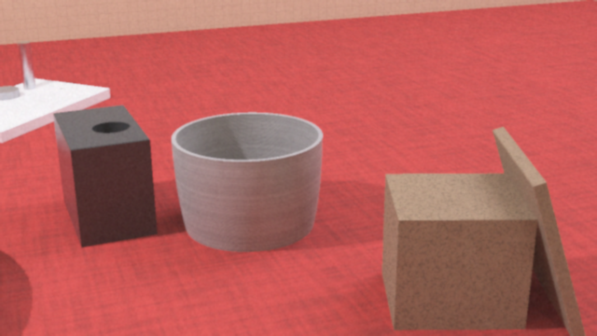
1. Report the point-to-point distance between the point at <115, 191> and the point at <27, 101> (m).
0.341
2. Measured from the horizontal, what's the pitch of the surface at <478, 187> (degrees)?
0
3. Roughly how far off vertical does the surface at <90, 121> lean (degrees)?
89
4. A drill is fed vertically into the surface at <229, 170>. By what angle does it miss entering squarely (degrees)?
89
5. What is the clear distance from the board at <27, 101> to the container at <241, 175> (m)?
0.246
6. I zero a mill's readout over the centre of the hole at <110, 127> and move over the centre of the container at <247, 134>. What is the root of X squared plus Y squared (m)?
0.094
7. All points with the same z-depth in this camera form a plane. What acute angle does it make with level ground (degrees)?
69
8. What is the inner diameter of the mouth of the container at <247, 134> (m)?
0.097
